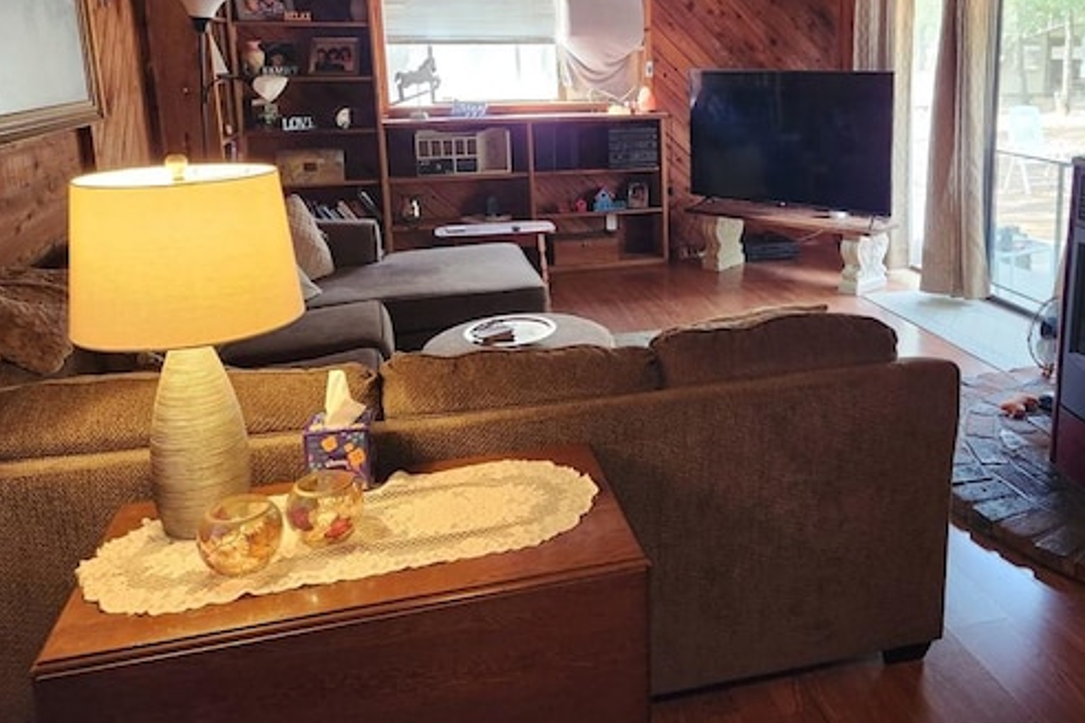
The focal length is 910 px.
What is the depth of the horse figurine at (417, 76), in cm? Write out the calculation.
Endpoints: (429, 48), (430, 100)
Actual span ≈ 33.6 cm
Span in the image = √((430 - 429)² + (100 - 48)²) = 52 px
Depth = focal length × actual span / span in the image = 910 × 33.6 / 52 = 588.0 cm
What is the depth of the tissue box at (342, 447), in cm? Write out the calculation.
Endpoints: (362, 406), (362, 487)
Actual span ≈ 15.0 cm
Span in the image = 487 - 406 = 81 px
Depth = focal length × actual span / span in the image = 910 × 15.0 / 81 = 168.5 cm
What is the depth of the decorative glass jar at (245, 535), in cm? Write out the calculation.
Endpoints: (196, 537), (282, 536)
Actual span ≈ 13.9 cm
Span in the image = √((282 - 196)² + (537 - 536)²) = 86 px
Depth = focal length × actual span / span in the image = 910 × 13.9 / 86 = 147.1 cm
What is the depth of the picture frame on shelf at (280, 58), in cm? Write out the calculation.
Endpoints: (263, 58), (299, 58)
Actual span ≈ 21.9 cm
Span in the image = 299 - 263 = 36 px
Depth = focal length × actual span / span in the image = 910 × 21.9 / 36 = 553.6 cm
